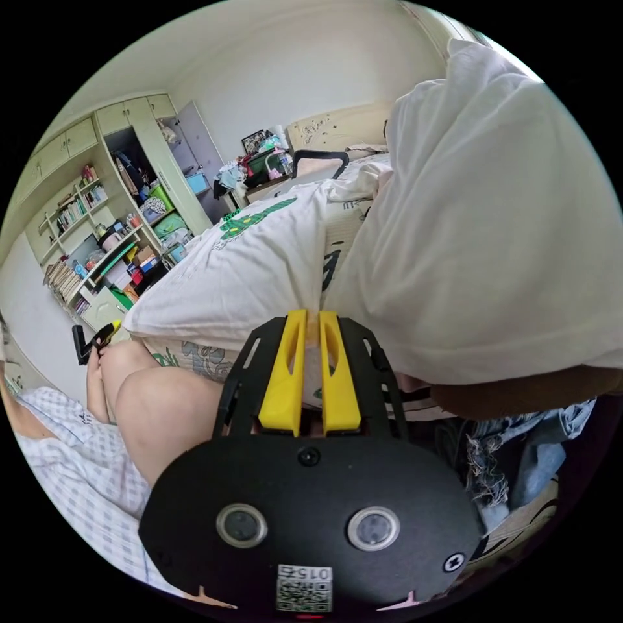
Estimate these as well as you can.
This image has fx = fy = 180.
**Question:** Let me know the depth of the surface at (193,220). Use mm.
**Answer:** 2052 mm.

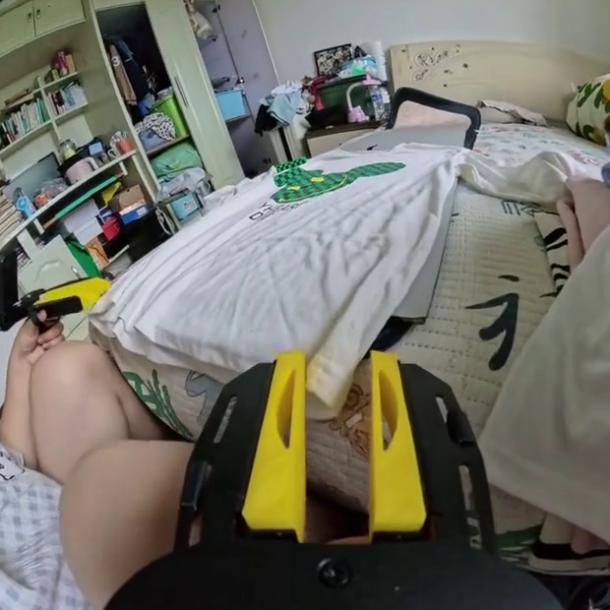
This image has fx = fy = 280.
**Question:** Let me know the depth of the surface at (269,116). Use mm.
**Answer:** 1971 mm.

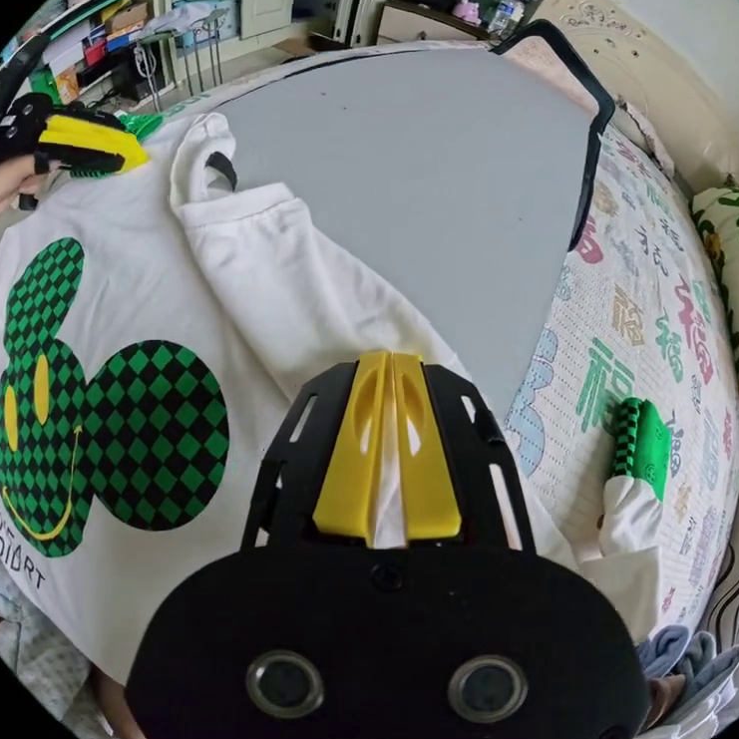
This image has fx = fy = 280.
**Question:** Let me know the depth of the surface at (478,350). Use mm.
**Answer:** 208 mm.

